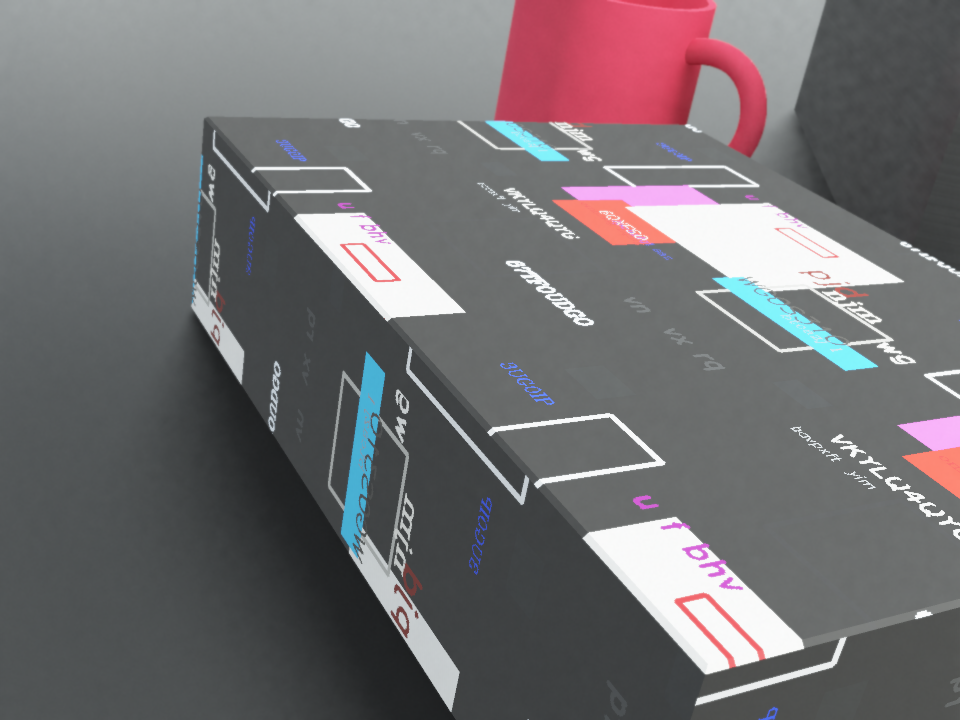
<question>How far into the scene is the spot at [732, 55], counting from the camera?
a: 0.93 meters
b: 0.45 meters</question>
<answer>b</answer>
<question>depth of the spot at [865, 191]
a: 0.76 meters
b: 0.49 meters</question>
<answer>b</answer>
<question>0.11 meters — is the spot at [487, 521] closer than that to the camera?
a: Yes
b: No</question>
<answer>b</answer>
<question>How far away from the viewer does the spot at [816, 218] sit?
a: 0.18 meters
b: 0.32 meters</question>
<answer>b</answer>
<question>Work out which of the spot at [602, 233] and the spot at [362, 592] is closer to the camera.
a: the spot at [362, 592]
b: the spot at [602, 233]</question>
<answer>a</answer>
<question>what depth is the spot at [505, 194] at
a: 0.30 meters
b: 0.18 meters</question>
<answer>a</answer>
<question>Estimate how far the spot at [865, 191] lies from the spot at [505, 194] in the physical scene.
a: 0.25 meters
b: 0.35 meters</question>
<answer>a</answer>
